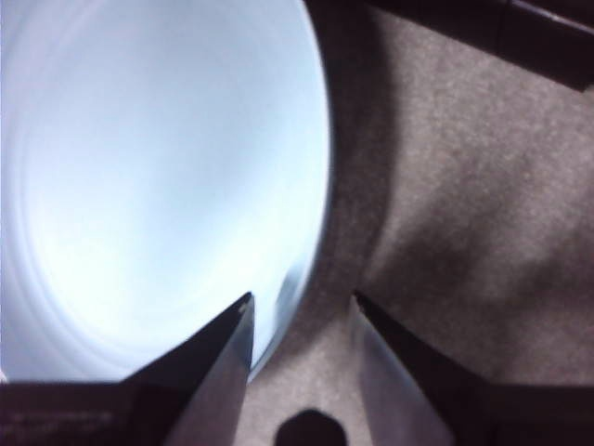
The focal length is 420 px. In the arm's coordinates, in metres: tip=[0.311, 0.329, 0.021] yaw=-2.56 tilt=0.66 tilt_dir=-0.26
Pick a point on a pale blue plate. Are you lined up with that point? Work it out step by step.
Pale blue plate: pixel (159, 168)
Spot straight below the gripper: (304, 302)
Offset right in the picture ~ -0.060 m
Offset up in the picture ~ 0.048 m
Picture right, in the arm's axes = (cos(yaw), sin(yaw)) = (cos(-2.56), sin(-2.56)) = (-0.836, -0.549)
Picture up, in the arm's axes = (-sin(yaw), cos(yaw)) = (0.549, -0.836)
Move = offset right * picture right + offset up * picture up = -0.060 * (-0.836, -0.549) + 0.048 * (0.549, -0.836) = (0.077, -0.007) m
Target = tip + move = (0.311, 0.329) + (0.077, -0.007) = (0.388, 0.322) m
Length of the move = sqrt(0.077**2 + (-0.007)**2) = 0.077 m
Lined up (within 0.02 m)? 0.077 >= 0.02, so no
